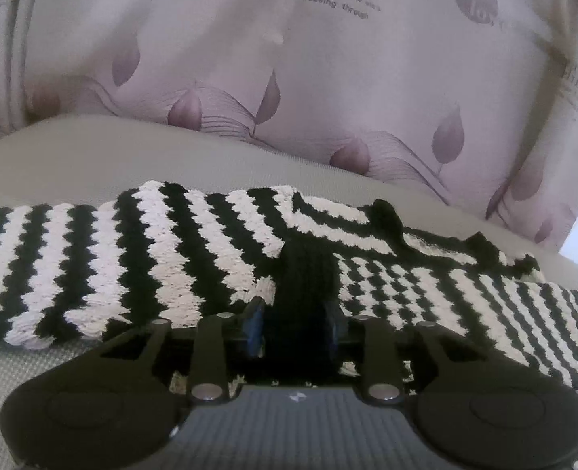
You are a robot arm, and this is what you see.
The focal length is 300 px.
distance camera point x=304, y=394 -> 2.4 inches
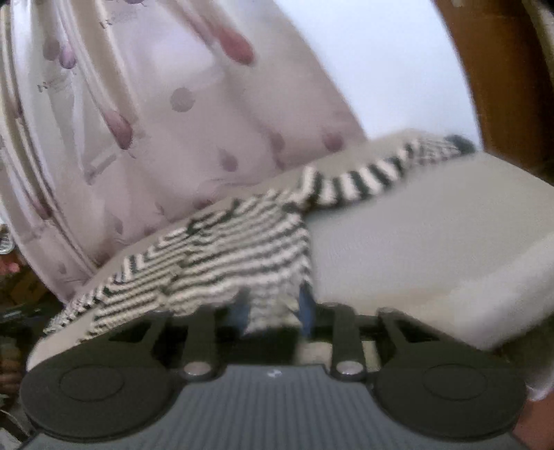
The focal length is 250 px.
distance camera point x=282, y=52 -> 21.6 inches
